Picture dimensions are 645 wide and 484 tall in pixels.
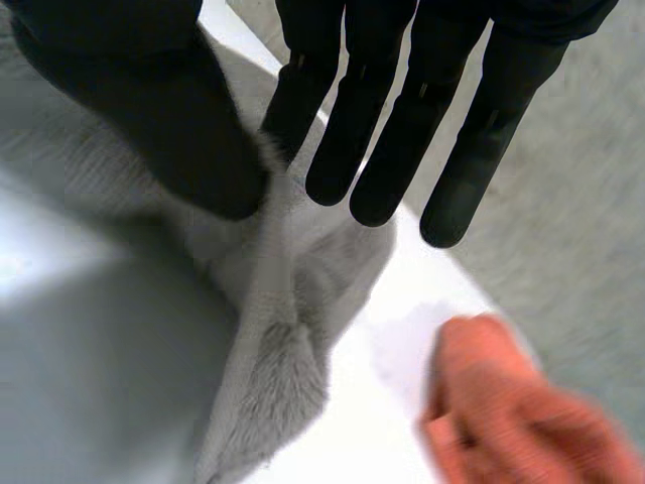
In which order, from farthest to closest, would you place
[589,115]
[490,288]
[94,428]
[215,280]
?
1. [490,288]
2. [589,115]
3. [215,280]
4. [94,428]

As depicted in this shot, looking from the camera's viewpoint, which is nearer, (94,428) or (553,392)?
(94,428)

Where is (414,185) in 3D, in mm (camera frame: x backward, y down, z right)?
(-608, -82, 146)

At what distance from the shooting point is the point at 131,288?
0.563ft

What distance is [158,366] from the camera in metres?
0.16

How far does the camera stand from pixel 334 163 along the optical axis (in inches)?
5.52

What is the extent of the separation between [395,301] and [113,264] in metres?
0.24

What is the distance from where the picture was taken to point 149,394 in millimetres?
150

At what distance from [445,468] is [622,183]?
0.47m

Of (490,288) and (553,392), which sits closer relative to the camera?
(553,392)

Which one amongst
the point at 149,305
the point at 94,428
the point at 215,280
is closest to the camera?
the point at 94,428

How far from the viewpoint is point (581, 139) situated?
515 millimetres

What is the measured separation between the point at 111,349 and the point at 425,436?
191 mm

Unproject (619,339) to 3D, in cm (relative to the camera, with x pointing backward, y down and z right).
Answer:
(-55.9, 14.3, 42.7)

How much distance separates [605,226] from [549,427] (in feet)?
1.41

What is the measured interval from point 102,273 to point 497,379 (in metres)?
0.21

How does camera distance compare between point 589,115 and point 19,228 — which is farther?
point 589,115

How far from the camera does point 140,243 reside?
19.0 cm

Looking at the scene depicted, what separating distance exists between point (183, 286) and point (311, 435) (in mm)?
95

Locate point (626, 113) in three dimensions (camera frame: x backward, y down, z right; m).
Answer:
(-0.491, -0.157, 0.384)

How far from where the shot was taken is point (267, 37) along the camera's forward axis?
0.63m

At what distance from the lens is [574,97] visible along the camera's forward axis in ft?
1.66

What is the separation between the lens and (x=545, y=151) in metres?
0.53
